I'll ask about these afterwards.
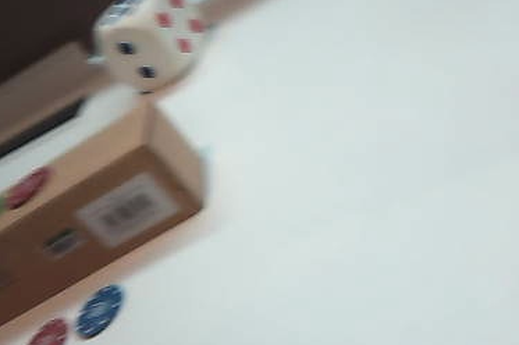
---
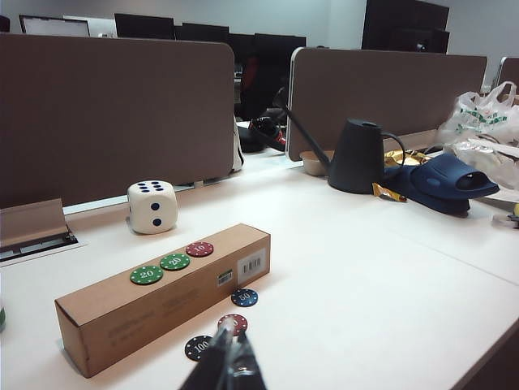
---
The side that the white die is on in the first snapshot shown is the left.
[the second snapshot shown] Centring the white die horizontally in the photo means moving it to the right.
